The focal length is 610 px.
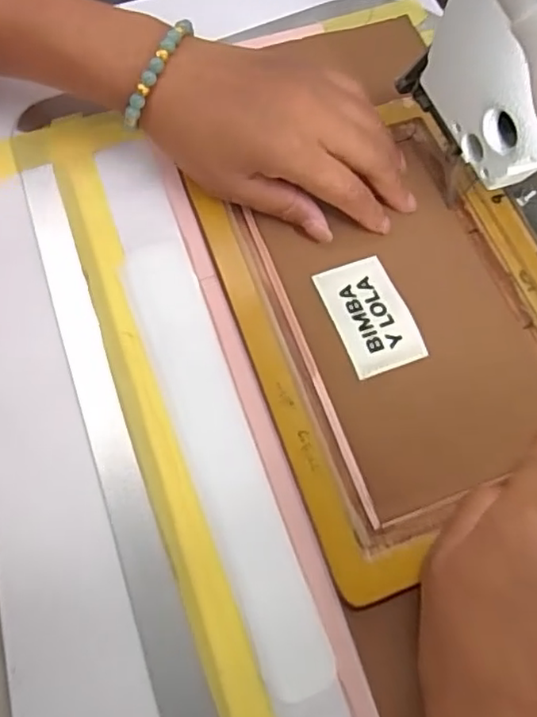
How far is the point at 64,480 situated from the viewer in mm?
301

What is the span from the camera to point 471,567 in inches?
10.55

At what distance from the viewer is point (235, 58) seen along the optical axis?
0.281 m

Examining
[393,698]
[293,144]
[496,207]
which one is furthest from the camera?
[496,207]

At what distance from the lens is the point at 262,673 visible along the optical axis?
0.293 m

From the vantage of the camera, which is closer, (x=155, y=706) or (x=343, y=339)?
(x=155, y=706)

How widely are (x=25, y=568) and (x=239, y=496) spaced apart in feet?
0.333

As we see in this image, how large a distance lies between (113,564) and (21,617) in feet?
0.147

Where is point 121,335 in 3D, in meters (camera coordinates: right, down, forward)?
(-0.077, -0.016, 0.310)

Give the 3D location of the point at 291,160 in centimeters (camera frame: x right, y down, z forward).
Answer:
(1.0, -9.6, 27.6)

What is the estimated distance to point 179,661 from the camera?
29.4cm

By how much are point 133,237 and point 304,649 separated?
7.89 inches

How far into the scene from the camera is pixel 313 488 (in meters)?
0.306

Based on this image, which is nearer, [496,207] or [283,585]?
[283,585]

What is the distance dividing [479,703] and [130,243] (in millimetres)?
233

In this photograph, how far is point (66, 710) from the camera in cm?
29.0

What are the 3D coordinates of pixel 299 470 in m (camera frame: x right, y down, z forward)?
(0.011, 0.044, 0.306)

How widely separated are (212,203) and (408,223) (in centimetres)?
11.2

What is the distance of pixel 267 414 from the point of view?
0.308m

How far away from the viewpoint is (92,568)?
29.9 cm

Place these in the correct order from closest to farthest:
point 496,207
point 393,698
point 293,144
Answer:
1. point 293,144
2. point 393,698
3. point 496,207

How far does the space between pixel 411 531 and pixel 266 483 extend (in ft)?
0.220
